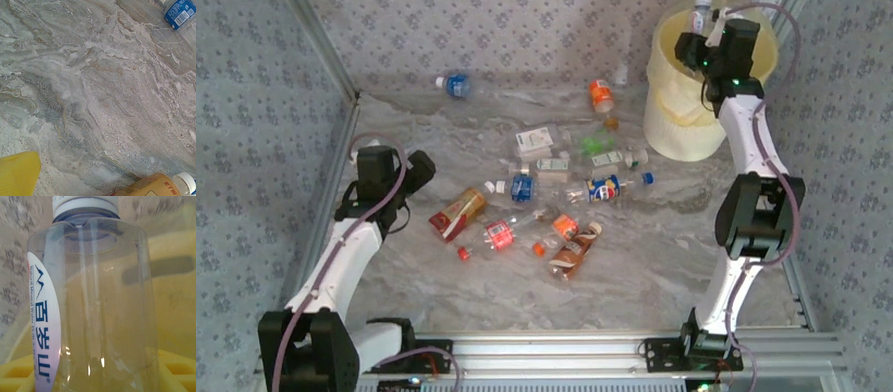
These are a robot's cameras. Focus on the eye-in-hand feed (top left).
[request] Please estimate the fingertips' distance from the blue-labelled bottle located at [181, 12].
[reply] Around 38.2 cm.
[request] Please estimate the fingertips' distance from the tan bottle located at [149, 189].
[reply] Around 14.4 cm.
